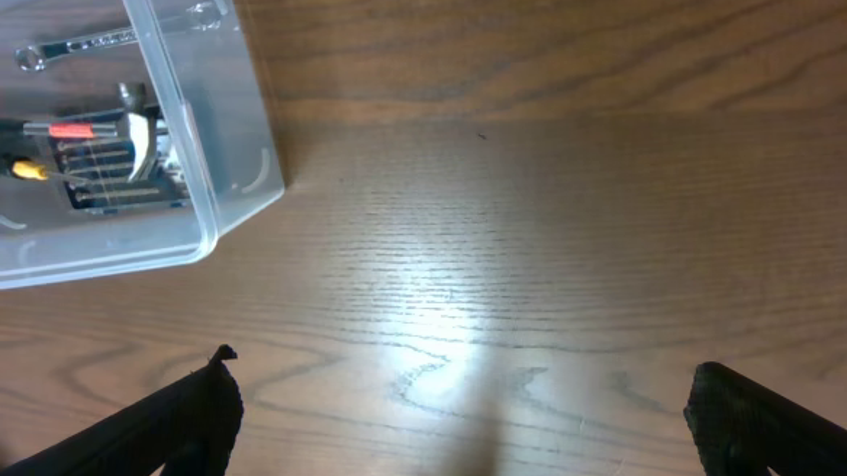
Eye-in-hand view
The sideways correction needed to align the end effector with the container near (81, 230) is 30 cm left.
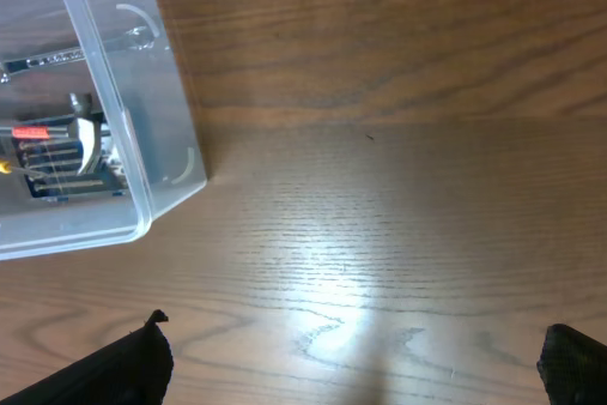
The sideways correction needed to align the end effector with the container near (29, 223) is 30 cm left.
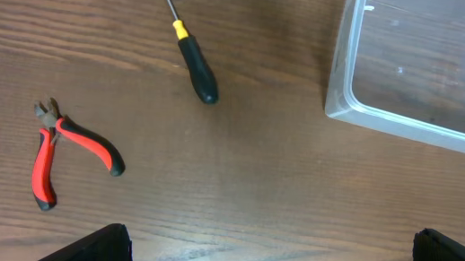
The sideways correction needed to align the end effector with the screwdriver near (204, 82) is 7 cm left.
